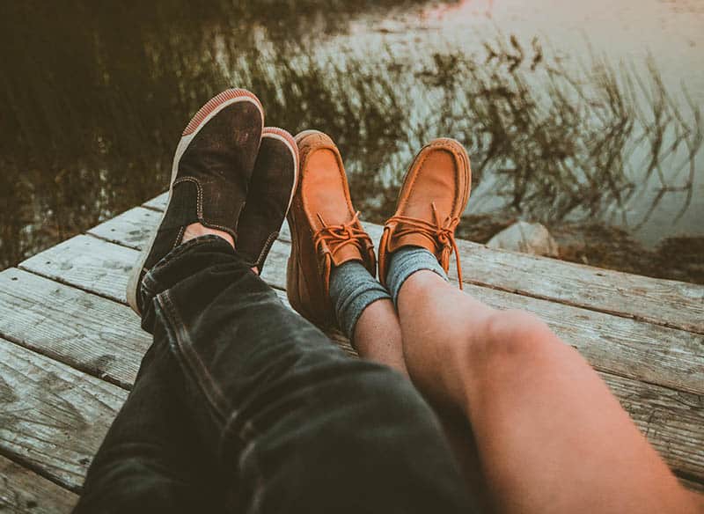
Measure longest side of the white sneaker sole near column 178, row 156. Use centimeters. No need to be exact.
Judging from the image, the white sneaker sole near column 178, row 156 is about 27 centimeters long.
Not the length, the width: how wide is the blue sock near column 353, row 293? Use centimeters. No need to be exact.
The blue sock near column 353, row 293 is roughly 8 centimeters across.
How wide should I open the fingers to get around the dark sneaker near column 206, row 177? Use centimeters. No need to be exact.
The physical width of the dark sneaker near column 206, row 177 comes out to 9 centimeters.
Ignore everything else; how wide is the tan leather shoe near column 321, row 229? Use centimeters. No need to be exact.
The estimated width of the tan leather shoe near column 321, row 229 is 8 centimeters.
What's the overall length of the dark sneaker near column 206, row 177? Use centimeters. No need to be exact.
The true length of the dark sneaker near column 206, row 177, not its pixel size, is 28 centimeters.
